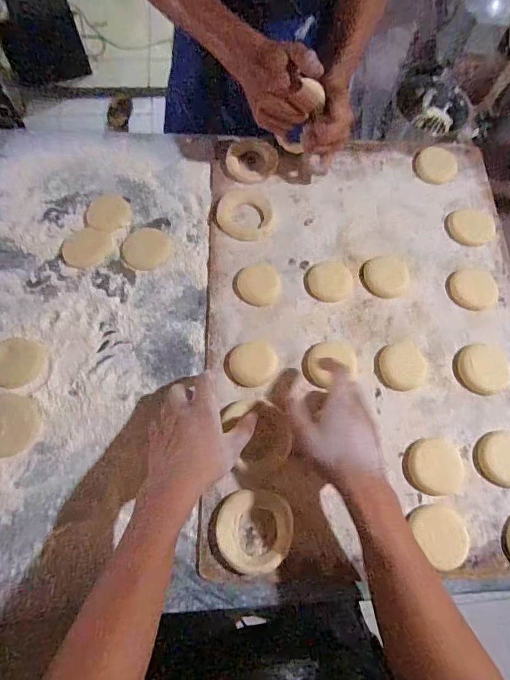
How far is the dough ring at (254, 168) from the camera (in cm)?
59.9
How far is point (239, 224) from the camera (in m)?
0.56
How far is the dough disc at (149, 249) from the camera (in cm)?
56.0
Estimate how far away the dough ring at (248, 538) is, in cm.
43.1
